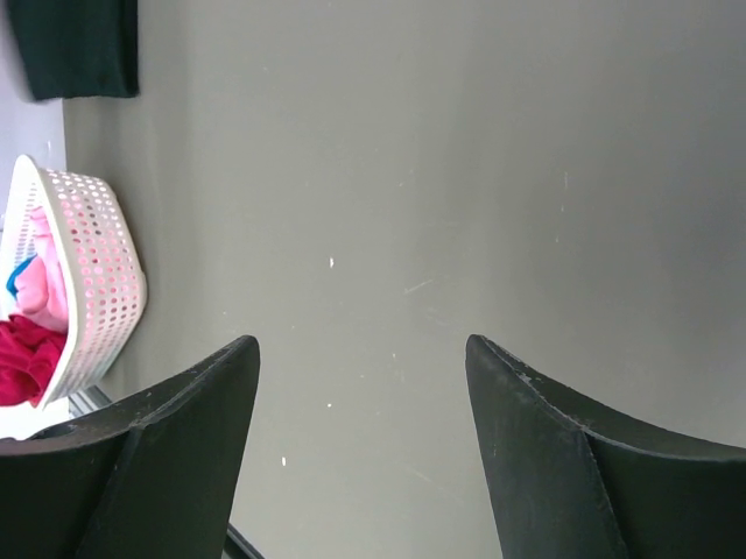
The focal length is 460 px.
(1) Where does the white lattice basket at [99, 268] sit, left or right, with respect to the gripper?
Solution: left
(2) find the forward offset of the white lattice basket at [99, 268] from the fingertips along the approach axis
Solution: 9.5 in
